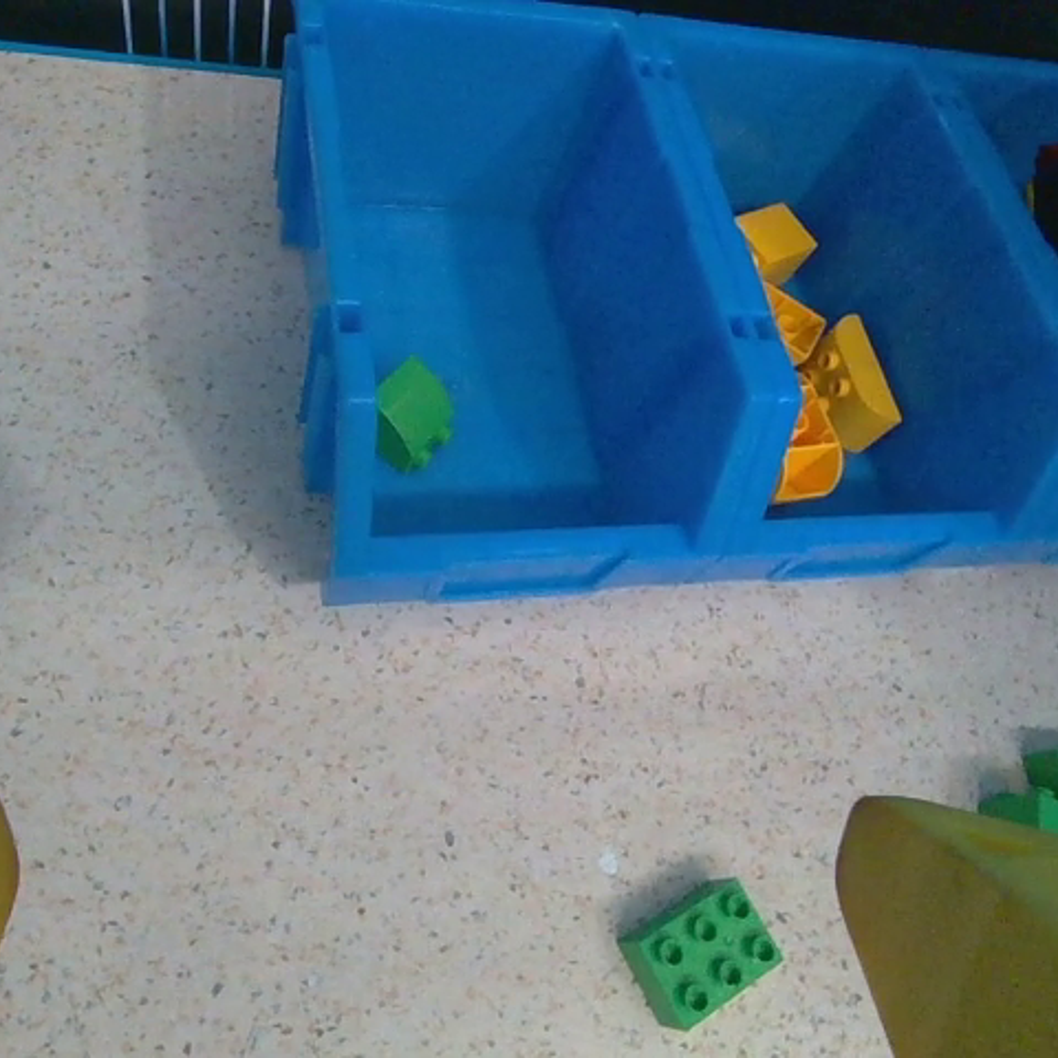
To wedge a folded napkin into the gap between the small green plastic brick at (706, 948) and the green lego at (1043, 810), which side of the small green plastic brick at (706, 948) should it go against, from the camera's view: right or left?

right

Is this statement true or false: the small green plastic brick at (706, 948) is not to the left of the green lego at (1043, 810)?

false

